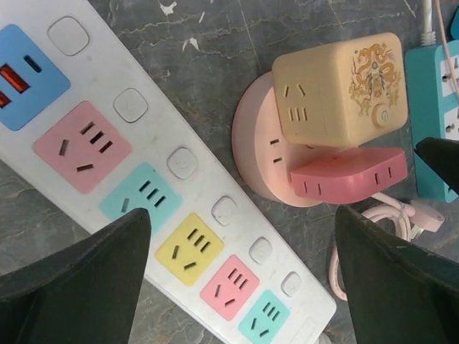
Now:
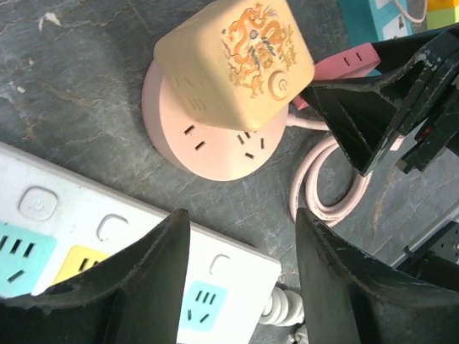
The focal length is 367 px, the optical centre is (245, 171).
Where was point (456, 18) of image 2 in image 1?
out of view
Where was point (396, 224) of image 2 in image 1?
hidden
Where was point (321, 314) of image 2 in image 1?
on the gripper
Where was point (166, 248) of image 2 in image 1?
on the gripper
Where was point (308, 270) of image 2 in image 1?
on the gripper
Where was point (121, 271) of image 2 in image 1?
on the gripper
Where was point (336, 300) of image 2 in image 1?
on the gripper
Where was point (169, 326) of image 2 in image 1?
on the gripper
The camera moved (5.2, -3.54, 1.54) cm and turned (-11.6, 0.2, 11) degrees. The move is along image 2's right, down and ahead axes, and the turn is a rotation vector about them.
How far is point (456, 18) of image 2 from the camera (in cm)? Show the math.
Match in image 1: out of view, so can't triangulate
Depth by eye: about 37.7 cm
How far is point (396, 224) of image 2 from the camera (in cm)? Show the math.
Match in image 1: hidden, so can't triangulate
Depth by eye: about 44.1 cm
